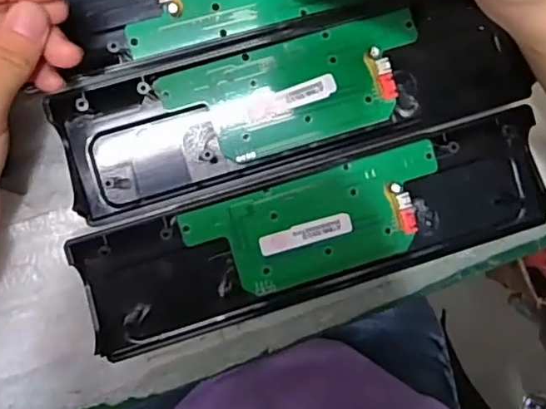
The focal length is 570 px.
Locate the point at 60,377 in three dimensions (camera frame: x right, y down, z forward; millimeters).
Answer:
(-111, 90, 312)

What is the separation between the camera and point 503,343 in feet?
3.724

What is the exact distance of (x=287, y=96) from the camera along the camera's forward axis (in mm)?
296

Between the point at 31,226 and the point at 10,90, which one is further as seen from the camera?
the point at 31,226

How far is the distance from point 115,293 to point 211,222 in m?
0.062

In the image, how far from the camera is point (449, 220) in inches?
12.43

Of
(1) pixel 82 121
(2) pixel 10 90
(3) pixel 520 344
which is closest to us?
(2) pixel 10 90

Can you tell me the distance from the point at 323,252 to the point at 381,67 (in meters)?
0.102

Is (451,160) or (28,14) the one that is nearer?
(28,14)

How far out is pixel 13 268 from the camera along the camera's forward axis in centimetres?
30.1

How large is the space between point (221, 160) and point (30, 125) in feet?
0.329

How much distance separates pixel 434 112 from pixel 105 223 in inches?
7.20

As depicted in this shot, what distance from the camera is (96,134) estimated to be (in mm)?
297

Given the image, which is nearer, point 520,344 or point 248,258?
point 248,258

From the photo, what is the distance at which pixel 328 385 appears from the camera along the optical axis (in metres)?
0.455

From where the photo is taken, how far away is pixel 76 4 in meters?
0.289

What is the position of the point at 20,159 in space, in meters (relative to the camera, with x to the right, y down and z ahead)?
(-0.131, -0.024, 0.301)

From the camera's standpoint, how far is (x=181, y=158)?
0.988 ft

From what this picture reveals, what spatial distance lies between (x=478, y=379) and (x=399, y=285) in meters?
0.942

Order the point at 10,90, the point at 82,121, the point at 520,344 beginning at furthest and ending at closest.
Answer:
1. the point at 520,344
2. the point at 82,121
3. the point at 10,90

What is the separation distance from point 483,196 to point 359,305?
0.092m

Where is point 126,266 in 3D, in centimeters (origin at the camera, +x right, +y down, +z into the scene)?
(-7.6, 3.1, 30.4)

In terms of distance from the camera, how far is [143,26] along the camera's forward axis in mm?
289
